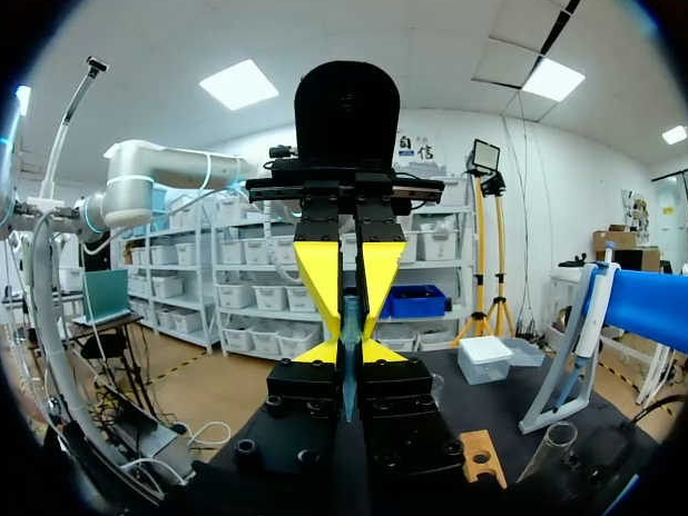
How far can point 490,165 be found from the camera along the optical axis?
1417mm

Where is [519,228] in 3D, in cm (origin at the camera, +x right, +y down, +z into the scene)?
(183.5, -30.3, 195.1)

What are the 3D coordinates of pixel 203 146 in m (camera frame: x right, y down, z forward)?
(-2.036, -1.587, 2.651)

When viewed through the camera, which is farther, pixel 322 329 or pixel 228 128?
pixel 228 128

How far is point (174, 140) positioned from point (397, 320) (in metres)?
3.512

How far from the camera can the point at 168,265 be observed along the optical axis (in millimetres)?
2271

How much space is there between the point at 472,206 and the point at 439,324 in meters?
1.148

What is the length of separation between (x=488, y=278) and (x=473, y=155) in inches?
49.45

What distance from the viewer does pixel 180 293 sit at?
263.0 centimetres

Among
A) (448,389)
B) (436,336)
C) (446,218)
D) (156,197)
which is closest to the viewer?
(448,389)

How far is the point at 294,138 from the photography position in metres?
2.436

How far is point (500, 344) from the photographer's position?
17.47 inches

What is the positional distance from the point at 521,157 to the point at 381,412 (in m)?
2.959

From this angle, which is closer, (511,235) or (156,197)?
(511,235)

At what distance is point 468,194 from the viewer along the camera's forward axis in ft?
5.372

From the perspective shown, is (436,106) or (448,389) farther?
(436,106)

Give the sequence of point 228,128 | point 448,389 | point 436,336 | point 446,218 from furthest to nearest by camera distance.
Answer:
point 228,128
point 436,336
point 446,218
point 448,389

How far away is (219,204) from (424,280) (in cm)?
218.4

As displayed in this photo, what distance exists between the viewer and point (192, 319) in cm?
237.0

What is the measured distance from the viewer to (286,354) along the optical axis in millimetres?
1915

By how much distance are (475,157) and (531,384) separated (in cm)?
152.2

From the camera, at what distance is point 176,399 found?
1.192 m

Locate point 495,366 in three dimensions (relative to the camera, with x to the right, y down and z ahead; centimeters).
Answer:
(32.4, 23.6, 38.8)
